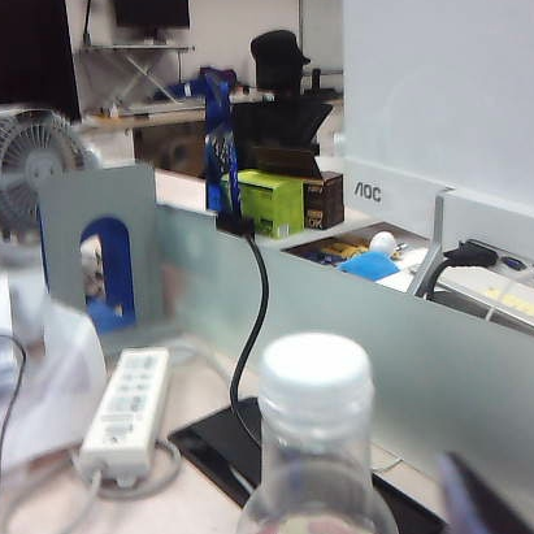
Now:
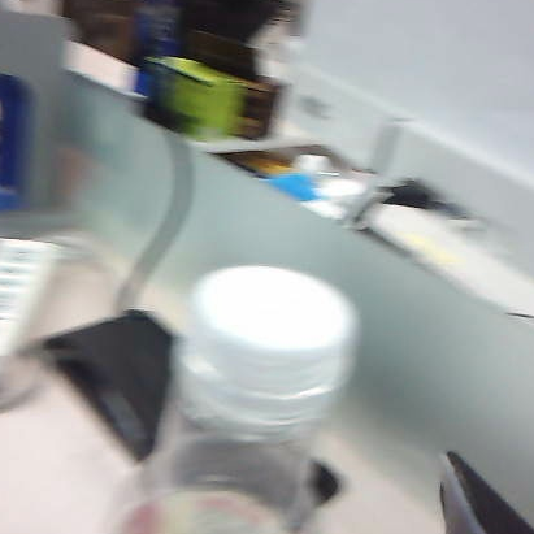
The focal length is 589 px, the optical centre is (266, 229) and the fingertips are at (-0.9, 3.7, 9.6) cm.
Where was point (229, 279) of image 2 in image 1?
[284, 344]
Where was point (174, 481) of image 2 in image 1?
[280, 510]
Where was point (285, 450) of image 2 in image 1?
[347, 463]
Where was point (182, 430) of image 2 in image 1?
[277, 463]
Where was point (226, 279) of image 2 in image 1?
[283, 345]
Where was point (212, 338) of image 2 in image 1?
[271, 380]
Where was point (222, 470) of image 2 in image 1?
[315, 496]
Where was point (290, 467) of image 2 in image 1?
[357, 478]
